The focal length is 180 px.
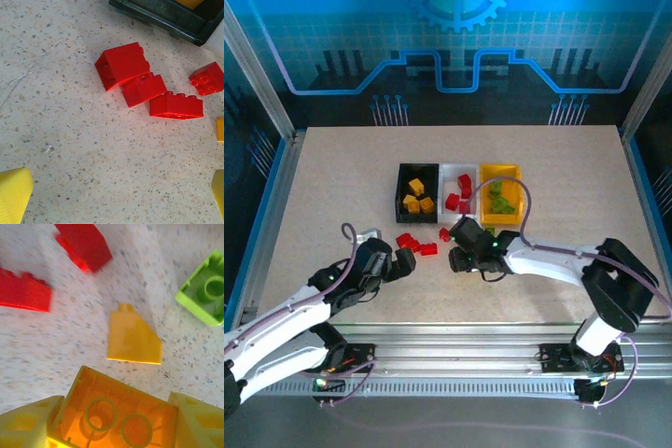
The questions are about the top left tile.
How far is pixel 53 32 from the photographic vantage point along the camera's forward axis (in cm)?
17.8

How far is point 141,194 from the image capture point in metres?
0.186

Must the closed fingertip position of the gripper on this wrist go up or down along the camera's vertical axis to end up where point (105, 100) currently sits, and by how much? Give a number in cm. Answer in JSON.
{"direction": "up", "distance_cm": 4.6}

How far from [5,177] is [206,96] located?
23.9 cm

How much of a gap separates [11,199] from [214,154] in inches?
9.10

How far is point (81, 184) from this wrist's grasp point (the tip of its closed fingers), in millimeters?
87

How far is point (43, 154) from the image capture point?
0.160m

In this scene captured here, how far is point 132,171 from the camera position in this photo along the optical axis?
18.6 cm

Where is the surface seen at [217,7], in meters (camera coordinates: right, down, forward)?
(0.113, -0.112, 0.188)

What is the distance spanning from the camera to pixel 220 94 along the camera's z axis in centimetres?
24.8

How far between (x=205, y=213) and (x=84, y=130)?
0.175 meters

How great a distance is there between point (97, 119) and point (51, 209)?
8.8 centimetres

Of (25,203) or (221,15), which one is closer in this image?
(25,203)

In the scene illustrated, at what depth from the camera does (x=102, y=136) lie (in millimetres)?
180

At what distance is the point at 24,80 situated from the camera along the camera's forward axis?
16.3cm

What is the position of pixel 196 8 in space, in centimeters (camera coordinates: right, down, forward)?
(10.3, -12.7, 21.5)

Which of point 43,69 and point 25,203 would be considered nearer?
point 25,203

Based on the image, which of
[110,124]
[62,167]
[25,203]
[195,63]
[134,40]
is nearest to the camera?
[25,203]

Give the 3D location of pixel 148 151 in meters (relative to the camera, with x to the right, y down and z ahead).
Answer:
(0.040, 0.043, 0.196)

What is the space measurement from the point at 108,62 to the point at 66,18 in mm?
71

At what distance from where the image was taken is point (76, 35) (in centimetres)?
18.6

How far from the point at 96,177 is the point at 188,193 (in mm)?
113

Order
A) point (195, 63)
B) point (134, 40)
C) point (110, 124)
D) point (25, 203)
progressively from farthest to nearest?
1. point (195, 63)
2. point (134, 40)
3. point (110, 124)
4. point (25, 203)

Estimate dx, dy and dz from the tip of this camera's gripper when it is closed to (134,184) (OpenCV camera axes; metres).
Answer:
(0.018, 0.041, 0.092)

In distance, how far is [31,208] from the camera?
150 mm

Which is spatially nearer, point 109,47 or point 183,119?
point 109,47

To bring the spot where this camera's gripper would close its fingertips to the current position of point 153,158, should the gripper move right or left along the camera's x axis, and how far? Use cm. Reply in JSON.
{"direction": "right", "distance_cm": 4.1}
